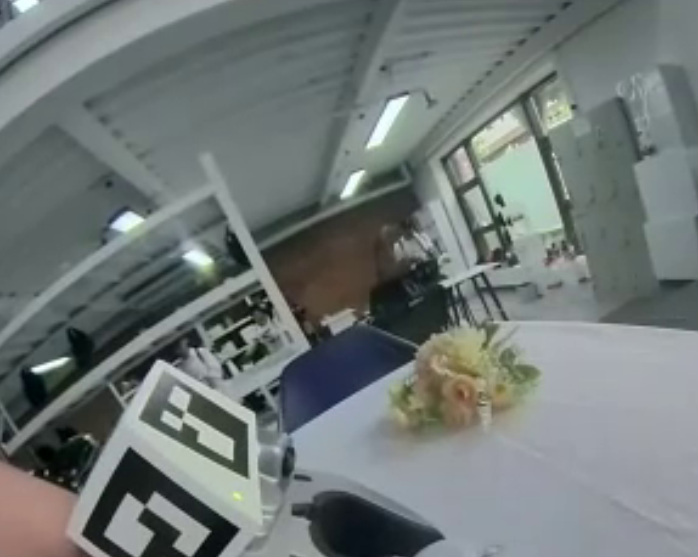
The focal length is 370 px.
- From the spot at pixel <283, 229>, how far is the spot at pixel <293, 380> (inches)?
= 199.3
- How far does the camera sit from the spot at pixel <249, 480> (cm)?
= 13.5
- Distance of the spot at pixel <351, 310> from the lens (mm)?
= 5774
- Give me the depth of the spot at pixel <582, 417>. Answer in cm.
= 28.6
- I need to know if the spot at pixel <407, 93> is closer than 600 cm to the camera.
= yes
